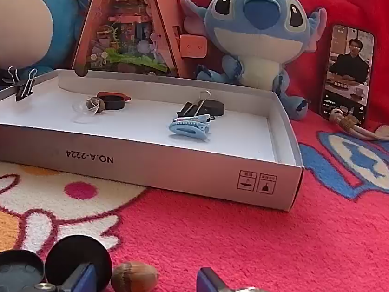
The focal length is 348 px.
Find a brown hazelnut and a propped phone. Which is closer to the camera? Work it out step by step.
Brown hazelnut: at (134, 279), depth ≈ 16.1 cm
Propped phone: at (349, 72), depth ≈ 44.1 cm
Compare the depths: 16.1 < 44.1
Closer to the camera: brown hazelnut
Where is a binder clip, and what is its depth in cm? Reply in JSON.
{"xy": [24, 83], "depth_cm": 37.7}
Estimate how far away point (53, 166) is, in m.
0.263
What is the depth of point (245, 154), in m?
0.309
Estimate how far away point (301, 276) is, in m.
0.178
